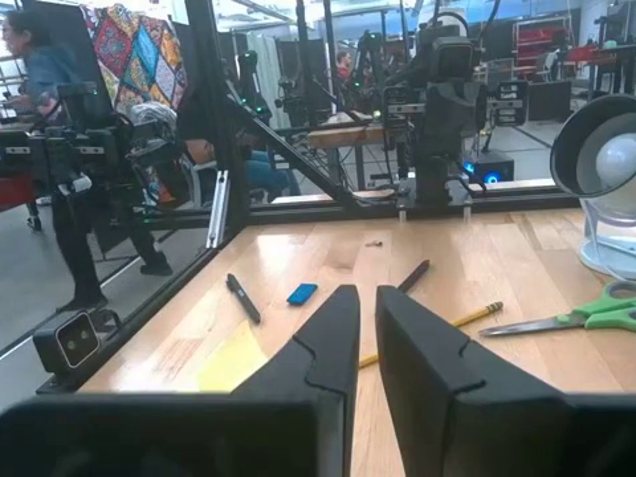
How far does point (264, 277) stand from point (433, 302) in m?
0.237

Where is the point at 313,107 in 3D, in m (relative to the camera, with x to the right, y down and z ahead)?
(-0.023, -0.711, 2.333)

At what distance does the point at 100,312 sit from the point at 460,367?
1.600 ft

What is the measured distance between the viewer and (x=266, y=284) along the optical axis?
56.8cm

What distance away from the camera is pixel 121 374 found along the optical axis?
420mm

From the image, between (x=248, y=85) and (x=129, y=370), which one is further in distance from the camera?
(x=248, y=85)

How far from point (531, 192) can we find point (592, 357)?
44.2cm

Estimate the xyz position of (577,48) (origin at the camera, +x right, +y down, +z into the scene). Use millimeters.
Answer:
(2685, -1969, 4310)

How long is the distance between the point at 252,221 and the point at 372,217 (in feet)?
0.747

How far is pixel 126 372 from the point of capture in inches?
16.57

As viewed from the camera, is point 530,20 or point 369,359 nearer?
point 369,359

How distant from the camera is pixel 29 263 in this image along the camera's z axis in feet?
11.338

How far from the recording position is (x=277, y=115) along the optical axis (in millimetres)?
2488

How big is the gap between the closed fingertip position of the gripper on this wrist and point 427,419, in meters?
0.047

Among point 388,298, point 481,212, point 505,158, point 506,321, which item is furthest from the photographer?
point 505,158

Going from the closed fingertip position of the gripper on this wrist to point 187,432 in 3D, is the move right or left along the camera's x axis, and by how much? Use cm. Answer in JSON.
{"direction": "left", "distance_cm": 2.5}

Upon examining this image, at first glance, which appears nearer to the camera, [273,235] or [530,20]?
[273,235]

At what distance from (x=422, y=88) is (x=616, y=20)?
16.409 feet

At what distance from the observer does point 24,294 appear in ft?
9.439

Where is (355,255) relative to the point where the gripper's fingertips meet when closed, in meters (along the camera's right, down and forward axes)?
(0.041, 0.006, 0.510)

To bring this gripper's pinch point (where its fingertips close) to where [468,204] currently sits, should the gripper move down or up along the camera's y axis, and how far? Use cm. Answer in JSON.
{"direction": "up", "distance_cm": 7.4}

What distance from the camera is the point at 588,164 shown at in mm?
468

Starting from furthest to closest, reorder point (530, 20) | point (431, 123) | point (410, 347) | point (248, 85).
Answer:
point (530, 20), point (248, 85), point (431, 123), point (410, 347)

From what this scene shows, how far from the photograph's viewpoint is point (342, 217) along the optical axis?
0.774 meters

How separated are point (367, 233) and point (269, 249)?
0.159 m

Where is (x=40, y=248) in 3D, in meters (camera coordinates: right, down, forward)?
(-2.414, 0.086, 3.784)

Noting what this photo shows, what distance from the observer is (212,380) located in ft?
1.019
